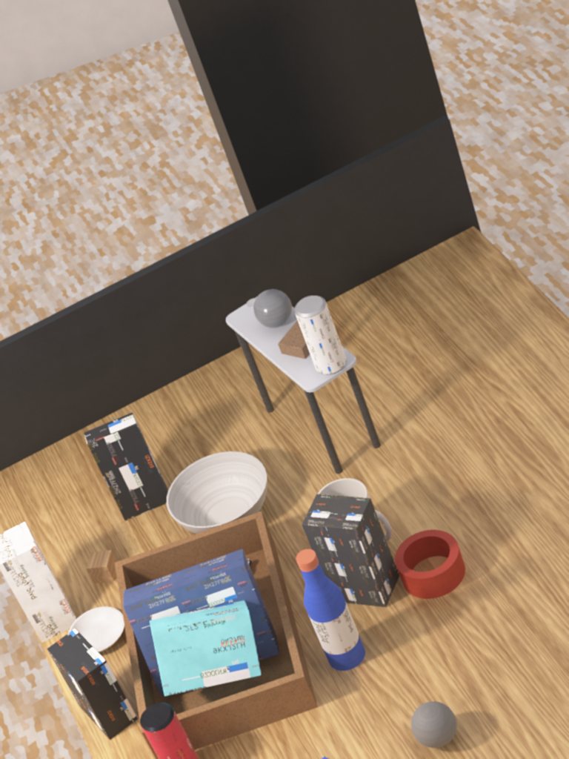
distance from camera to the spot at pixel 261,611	2.91 m
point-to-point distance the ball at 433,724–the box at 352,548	0.33 m
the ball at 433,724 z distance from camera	2.69 m
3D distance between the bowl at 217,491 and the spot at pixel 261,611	0.41 m
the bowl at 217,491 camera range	3.27 m
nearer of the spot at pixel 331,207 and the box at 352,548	the box at 352,548
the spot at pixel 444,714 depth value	2.70 m
